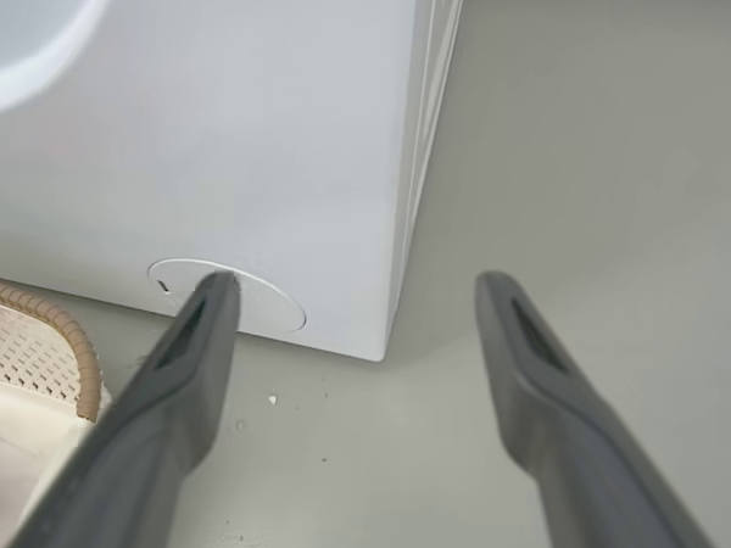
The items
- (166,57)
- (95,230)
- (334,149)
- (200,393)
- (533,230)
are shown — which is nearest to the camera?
(200,393)

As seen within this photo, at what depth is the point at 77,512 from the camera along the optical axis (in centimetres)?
6.4

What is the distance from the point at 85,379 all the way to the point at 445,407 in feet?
0.882

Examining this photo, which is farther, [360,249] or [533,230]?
[533,230]

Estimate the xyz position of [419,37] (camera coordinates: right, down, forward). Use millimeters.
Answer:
(19, -87, 216)

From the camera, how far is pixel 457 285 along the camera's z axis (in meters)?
0.531

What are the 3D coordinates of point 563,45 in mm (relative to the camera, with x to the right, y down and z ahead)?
(229, -267, 692)

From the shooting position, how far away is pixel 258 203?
0.304 m

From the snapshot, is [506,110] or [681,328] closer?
[681,328]

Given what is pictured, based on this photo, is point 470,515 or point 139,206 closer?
point 139,206

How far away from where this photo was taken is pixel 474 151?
0.610 metres

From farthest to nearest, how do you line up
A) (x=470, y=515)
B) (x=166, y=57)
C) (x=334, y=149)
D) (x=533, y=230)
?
(x=533, y=230) → (x=470, y=515) → (x=334, y=149) → (x=166, y=57)

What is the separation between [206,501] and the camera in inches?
17.28

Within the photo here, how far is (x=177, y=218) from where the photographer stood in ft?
1.098

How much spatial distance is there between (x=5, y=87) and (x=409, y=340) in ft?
1.118

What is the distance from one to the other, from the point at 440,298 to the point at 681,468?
22.3 centimetres

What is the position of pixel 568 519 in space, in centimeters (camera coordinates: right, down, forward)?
(2.5, 3.0, 7.5)

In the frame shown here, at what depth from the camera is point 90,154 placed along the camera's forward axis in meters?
0.297

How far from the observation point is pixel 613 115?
637 millimetres

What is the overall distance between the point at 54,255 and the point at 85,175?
12.9cm

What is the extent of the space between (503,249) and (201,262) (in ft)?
0.952

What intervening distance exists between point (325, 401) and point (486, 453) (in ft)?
0.423

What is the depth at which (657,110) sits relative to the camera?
0.641m
